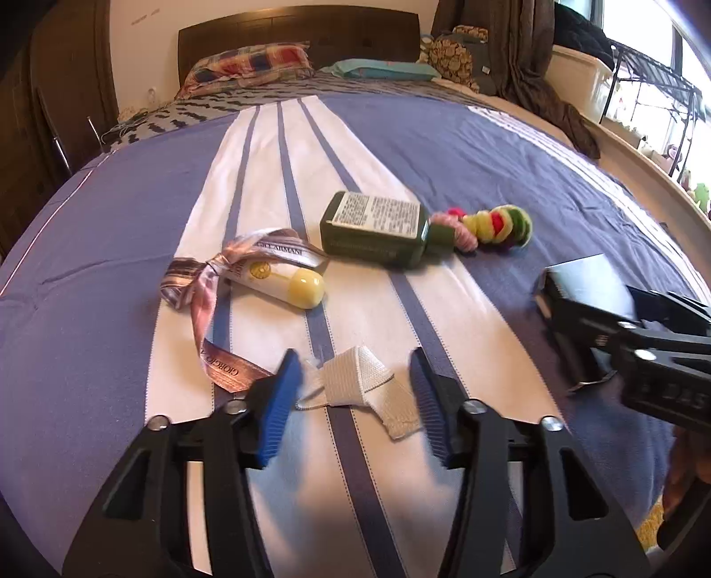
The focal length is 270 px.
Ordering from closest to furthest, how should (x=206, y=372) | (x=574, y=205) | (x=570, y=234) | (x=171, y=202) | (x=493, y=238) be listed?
(x=206, y=372), (x=493, y=238), (x=570, y=234), (x=171, y=202), (x=574, y=205)

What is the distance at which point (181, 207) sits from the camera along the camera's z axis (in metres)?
0.220

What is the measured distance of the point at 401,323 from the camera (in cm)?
13.7

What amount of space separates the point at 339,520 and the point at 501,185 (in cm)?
31.2

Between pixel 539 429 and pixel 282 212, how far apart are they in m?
0.210

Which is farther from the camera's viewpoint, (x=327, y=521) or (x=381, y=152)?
(x=381, y=152)

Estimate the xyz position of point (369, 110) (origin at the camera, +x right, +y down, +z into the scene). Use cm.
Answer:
(2.4, -34.0, 45.0)

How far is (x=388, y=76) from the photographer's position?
40.21 inches

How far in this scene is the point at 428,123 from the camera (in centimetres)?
41.1

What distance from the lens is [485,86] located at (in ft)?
3.250

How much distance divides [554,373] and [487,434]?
0.084 metres

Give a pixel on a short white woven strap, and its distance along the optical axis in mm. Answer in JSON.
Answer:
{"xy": [356, 378], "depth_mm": 110}

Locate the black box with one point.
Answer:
(587, 285)

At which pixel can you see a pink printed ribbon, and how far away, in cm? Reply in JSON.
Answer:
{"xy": [200, 307], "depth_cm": 11.8}

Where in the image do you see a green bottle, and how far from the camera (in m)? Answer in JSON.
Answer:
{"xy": [378, 227], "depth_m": 0.151}

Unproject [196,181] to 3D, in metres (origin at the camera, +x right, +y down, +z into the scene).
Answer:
(-0.184, -0.122, 0.259)

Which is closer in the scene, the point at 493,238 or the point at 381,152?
the point at 493,238

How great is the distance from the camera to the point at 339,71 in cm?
100.4

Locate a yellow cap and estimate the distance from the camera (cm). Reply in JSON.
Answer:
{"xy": [308, 288], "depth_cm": 13.7}

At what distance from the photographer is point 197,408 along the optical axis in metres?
0.102

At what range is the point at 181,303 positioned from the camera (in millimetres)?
132

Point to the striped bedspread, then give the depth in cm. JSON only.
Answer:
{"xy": [445, 147], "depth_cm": 32.0}

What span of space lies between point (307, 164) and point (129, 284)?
0.679 ft
